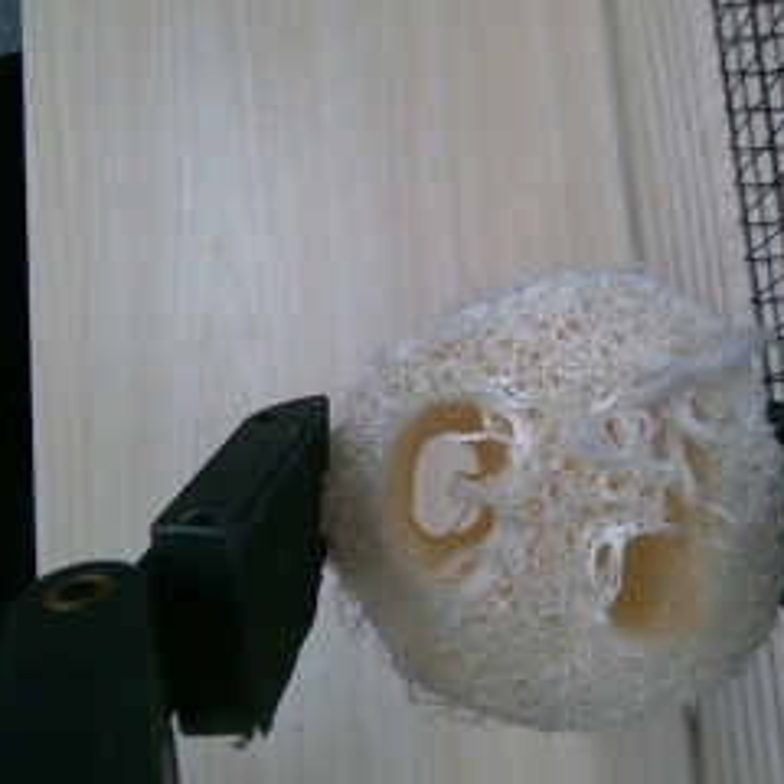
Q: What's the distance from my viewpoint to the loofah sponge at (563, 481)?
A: 8.3 cm.
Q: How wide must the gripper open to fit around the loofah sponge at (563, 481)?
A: 5.8 cm.
